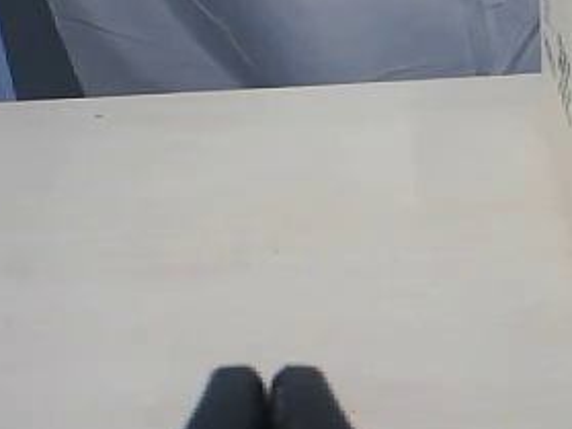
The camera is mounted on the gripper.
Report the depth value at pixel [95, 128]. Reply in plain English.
Looks like 66.7cm.
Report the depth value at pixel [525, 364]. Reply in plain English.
Looks like 42.9cm.
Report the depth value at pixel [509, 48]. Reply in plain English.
Looks like 84.7cm.
